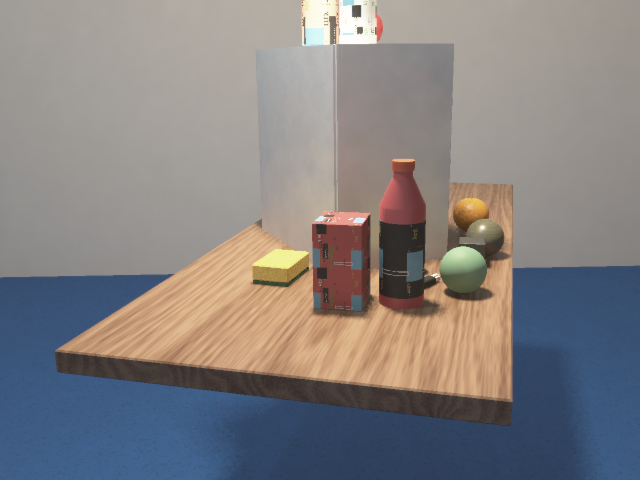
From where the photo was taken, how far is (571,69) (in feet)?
11.14

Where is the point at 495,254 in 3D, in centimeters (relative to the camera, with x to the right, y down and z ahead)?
(30.2, 2.5, 117.4)

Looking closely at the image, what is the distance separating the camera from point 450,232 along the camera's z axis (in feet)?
4.36

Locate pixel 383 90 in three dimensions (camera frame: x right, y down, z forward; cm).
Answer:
(9.7, -22.8, 103.9)

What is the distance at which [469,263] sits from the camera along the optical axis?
3.109 ft

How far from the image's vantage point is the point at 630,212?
358.4cm

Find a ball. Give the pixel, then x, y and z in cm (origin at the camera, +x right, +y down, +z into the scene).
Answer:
(463,269), at (19.9, 4.1, 94.7)

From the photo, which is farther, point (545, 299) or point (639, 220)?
point (639, 220)

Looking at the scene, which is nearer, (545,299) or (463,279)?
(463,279)

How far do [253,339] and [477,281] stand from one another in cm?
33.1

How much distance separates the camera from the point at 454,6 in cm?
331.1

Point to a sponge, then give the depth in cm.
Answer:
(280,268), 101.6 cm

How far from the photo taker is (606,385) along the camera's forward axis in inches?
91.82

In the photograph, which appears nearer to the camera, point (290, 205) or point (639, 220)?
point (290, 205)

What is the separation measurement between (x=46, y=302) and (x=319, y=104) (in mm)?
2577

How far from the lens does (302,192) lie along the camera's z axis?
1.16 meters

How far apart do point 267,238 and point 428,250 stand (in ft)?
1.07

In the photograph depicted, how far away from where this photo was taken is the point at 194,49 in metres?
3.34

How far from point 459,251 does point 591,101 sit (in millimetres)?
2828
